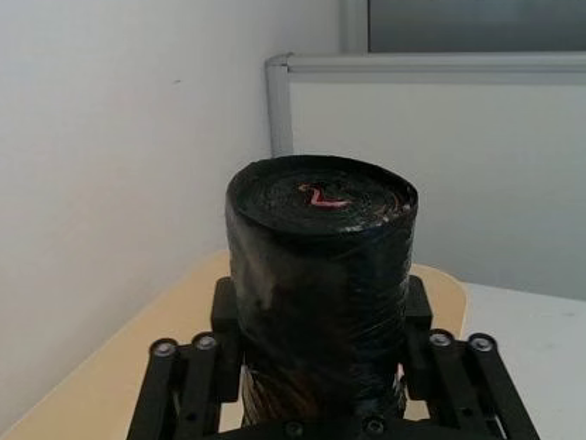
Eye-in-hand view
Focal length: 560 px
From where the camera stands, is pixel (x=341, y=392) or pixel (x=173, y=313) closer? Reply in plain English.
Closer: pixel (x=341, y=392)
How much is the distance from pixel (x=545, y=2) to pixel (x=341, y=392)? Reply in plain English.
33.7 inches or so.
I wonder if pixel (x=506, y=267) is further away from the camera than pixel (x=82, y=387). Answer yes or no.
Yes.
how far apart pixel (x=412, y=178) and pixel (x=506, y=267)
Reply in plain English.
It comes to 6.5 inches.
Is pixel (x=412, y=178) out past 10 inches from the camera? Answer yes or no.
Yes.
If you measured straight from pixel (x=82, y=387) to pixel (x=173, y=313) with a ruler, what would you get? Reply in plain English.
About 4.3 inches.
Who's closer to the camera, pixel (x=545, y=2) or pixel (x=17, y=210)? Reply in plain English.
Closer: pixel (x=17, y=210)
